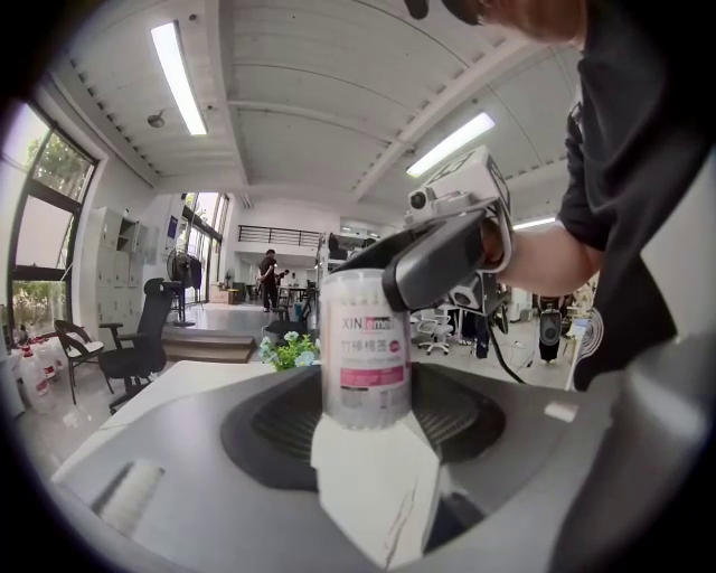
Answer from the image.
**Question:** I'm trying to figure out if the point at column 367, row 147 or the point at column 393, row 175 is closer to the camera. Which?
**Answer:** point at column 367, row 147

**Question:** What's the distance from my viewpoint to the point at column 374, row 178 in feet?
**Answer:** 7.5

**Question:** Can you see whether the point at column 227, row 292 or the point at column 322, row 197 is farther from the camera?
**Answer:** point at column 227, row 292

